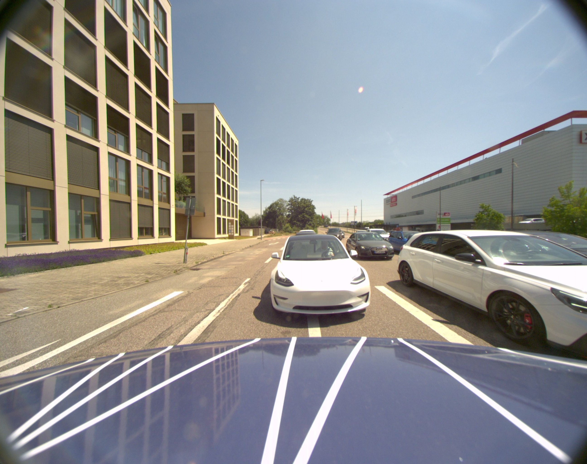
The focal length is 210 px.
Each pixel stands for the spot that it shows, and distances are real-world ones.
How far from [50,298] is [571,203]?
45.6 m

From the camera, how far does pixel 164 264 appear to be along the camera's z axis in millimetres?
10891

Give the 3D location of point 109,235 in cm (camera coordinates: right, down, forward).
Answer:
(-1374, 12, 1530)

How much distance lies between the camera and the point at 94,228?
14622mm

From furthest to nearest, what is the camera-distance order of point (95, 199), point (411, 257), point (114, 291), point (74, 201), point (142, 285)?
1. point (95, 199)
2. point (74, 201)
3. point (142, 285)
4. point (114, 291)
5. point (411, 257)

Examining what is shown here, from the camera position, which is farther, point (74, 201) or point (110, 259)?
point (74, 201)

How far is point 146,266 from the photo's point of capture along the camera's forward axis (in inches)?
412

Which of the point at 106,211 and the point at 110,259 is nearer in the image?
the point at 110,259

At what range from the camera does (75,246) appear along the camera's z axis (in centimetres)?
1292

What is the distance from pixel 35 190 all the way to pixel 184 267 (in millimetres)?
9363

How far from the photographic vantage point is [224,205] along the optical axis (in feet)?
130

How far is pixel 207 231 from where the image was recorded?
35209 mm

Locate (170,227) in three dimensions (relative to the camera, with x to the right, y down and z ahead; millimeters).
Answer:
(-13695, -721, 22739)

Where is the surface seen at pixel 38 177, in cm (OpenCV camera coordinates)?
(-1394, -308, 1122)

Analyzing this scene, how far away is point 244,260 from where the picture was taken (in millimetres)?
12567

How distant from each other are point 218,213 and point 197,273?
2948 cm

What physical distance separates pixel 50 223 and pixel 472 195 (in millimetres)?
108380

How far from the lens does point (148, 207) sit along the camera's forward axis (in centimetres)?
1952

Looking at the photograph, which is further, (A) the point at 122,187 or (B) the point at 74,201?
(A) the point at 122,187

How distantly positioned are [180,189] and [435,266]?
34.6 m

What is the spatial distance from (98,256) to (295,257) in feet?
42.3

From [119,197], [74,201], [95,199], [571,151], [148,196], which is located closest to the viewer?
[74,201]

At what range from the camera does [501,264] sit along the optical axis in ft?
12.8
